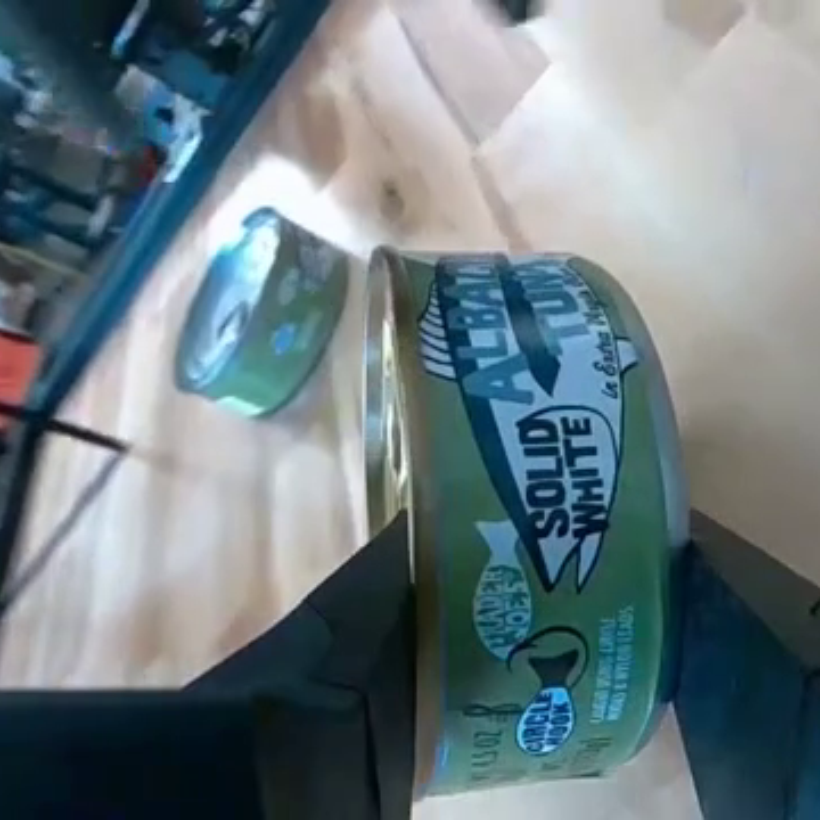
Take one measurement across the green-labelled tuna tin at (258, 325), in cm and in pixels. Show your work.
True size: about 7.7 cm
Endpoints: (220, 402), (305, 231)
Apparent size = sqrt((305 - 220)^2 + (402 - 231)^2) = 191 px
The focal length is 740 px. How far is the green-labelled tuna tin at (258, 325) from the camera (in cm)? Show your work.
Depth = focal length * true size / apparent size = 740 * 7.7 / 191 = 29.8 cm
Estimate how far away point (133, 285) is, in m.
0.60
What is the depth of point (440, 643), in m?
0.08
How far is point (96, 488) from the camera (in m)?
0.47
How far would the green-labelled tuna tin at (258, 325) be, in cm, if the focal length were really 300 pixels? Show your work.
Depth = focal length * true size / apparent size = 300 * 7.7 / 191 = 12.1 cm
